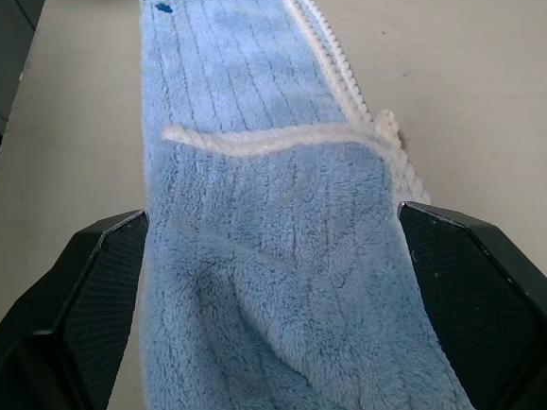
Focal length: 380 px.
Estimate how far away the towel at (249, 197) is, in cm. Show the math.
Real size ≈ 11.4 cm
Edges: (147, 199), (428, 195)
Size in pixels = √((428 − 147)² + (199 − 195)²) = 281 px
Depth = focal length × real size / size in pixels = 380 × 11.4 / 281 = 15.4 cm
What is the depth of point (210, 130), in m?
0.18
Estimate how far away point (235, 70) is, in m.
0.21
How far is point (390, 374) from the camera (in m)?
0.11
